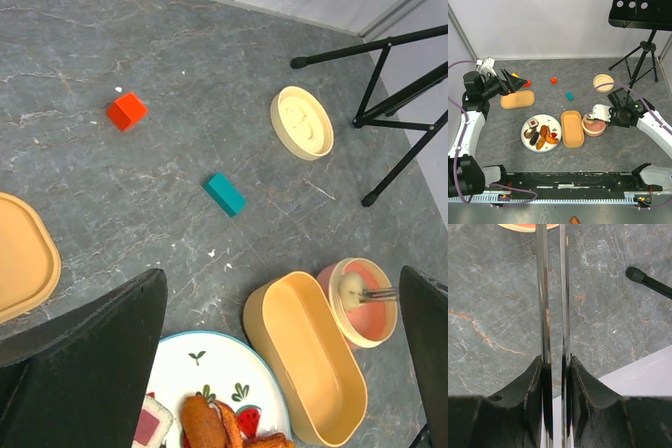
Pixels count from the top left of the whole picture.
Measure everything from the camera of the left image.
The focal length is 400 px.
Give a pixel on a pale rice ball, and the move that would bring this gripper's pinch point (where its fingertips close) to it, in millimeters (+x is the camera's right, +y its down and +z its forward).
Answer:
[349, 286], offset (142, 61, 358)

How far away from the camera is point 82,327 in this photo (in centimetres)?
9.6

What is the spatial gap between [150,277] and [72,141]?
31.0 centimetres

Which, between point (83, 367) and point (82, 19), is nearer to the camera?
point (83, 367)

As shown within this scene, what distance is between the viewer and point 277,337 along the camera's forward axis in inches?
18.06

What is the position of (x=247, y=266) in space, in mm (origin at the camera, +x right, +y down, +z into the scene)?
(30, 50, 476)

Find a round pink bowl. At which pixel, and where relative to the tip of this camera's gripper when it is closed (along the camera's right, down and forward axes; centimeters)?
[373, 325], offset (17.9, 11.7, 36.8)

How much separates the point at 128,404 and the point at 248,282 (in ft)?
1.172

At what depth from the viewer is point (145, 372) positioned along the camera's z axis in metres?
0.129

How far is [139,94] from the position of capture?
1.541 ft

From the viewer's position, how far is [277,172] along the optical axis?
1.825ft

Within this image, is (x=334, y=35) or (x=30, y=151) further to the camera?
(x=334, y=35)

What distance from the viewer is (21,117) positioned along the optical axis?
387 millimetres

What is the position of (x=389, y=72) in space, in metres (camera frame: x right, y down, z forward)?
(0.378, -0.348, 0.875)

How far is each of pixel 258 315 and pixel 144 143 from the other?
220 millimetres

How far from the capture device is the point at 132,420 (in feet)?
0.392

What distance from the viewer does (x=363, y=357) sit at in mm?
537

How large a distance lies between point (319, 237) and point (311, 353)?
16.4cm

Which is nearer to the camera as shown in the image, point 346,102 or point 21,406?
point 21,406
